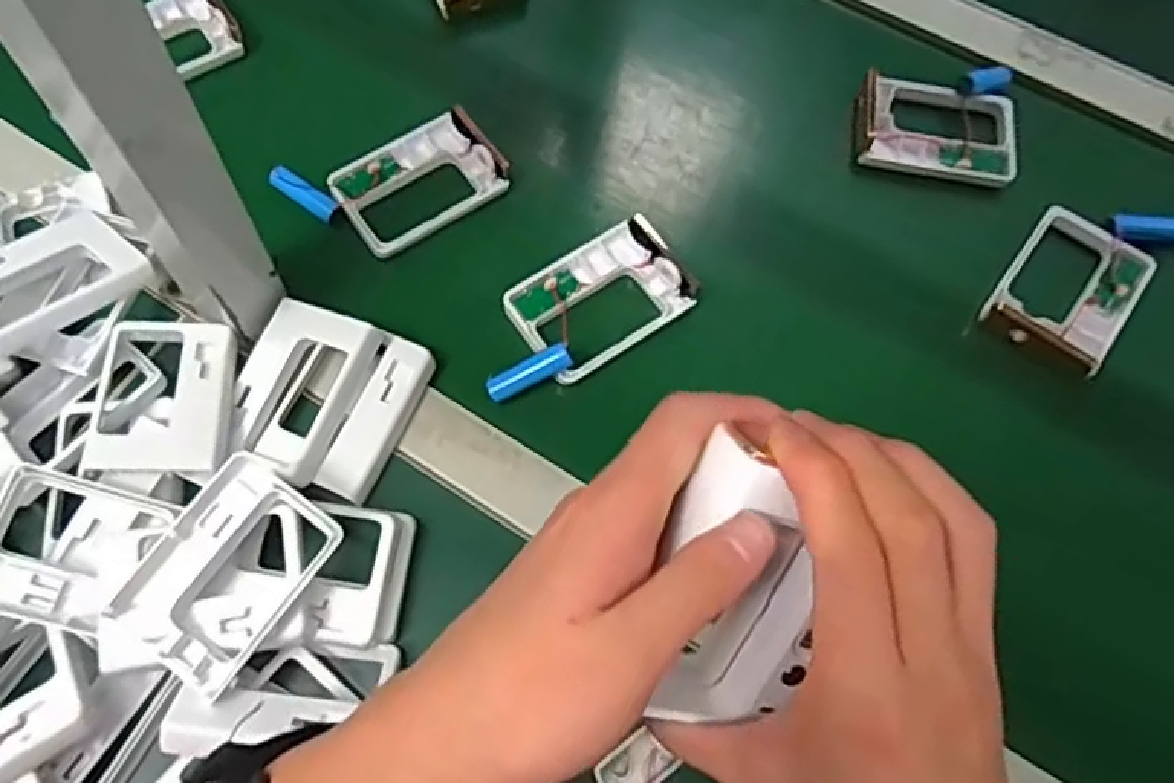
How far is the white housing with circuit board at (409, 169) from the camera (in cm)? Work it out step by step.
Endpoints: (349, 222), (491, 142)
Real size ≈ 10.1 cm
Size in pixels = √((491 − 349)² + (222 − 142)²) = 163 px
Focal length ≈ 870 px
Distance = focal length × real size ÷ size in pixels = 870 × 10.1 ÷ 163 = 53.9 cm
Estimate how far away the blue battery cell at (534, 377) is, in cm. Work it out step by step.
Endpoints: (487, 395), (570, 353)
Real size ≈ 5.2 cm
Size in pixels = √((570 − 487)² + (395 − 353)²) = 93 px
Distance = focal length × real size ÷ size in pixels = 870 × 5.2 ÷ 93 = 48.6 cm
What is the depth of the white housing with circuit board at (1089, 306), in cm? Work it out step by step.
Endpoints: (1086, 218), (1015, 343)
Real size ≈ 8.5 cm
Size in pixels = √((1086 − 1015)² + (343 − 218)²) = 144 px
Distance = focal length × real size ÷ size in pixels = 870 × 8.5 ÷ 144 = 51.4 cm
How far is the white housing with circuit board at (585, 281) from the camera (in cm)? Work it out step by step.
Endpoints: (527, 346), (672, 254)
Real size ≈ 10.1 cm
Size in pixels = √((672 − 527)² + (346 − 254)²) = 172 px
Distance = focal length × real size ÷ size in pixels = 870 × 10.1 ÷ 172 = 51.1 cm
